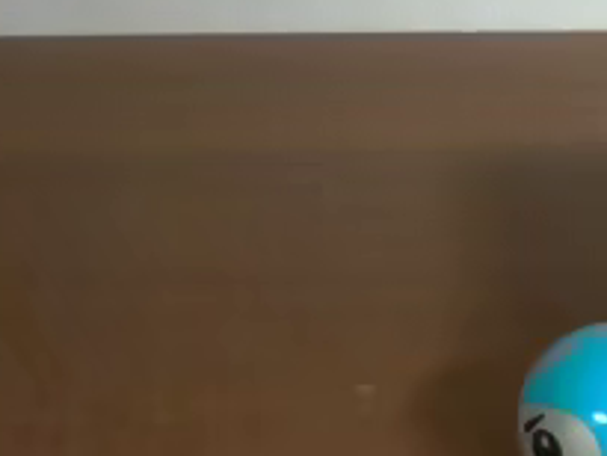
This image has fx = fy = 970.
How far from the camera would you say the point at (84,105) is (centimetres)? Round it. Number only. 54
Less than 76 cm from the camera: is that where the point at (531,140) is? yes
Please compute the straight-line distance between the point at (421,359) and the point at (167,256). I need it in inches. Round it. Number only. 5
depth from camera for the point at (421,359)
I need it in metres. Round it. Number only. 0.36
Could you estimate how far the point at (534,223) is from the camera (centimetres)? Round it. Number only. 43
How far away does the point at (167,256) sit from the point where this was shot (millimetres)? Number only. 420
